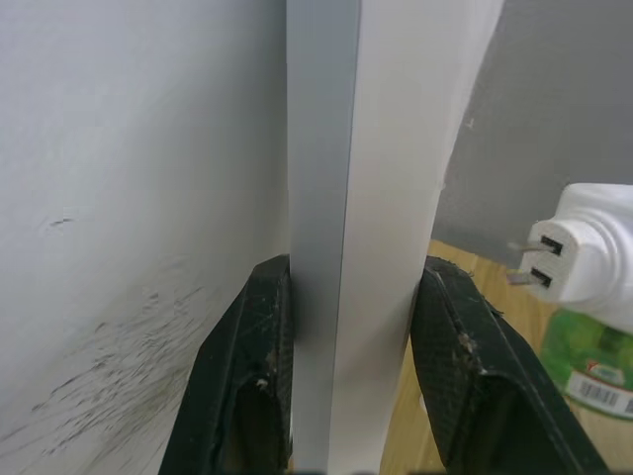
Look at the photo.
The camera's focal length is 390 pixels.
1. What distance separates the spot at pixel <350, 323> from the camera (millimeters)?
I'd estimate 81 mm.
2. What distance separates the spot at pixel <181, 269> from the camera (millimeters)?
I'd estimate 94 mm.
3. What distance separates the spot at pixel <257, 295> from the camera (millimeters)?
I'd estimate 75 mm.
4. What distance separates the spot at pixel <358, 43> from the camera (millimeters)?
I'd estimate 58 mm.
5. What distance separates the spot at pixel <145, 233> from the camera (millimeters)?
I'd estimate 83 mm.
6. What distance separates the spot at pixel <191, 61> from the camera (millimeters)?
I'd estimate 76 mm.
